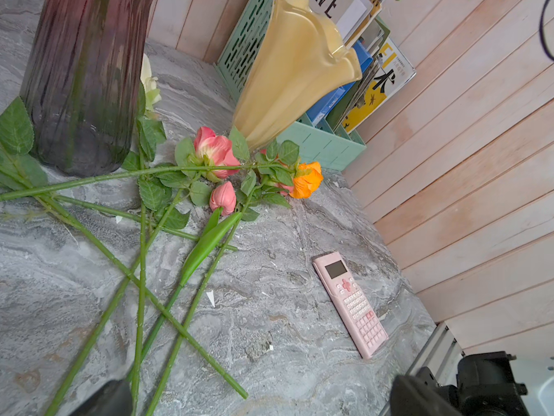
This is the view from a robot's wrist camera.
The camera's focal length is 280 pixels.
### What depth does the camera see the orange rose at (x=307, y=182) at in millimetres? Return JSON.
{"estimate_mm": 501}

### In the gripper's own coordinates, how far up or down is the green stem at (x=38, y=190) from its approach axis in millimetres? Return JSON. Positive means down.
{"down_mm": -3}

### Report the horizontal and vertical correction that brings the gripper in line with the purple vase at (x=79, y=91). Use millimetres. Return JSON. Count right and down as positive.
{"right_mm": -153, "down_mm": -80}

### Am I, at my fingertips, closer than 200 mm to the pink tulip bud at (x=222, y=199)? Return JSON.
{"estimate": false}

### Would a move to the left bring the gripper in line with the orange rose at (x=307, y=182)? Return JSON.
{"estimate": false}

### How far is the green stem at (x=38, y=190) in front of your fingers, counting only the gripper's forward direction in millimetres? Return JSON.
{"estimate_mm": 181}

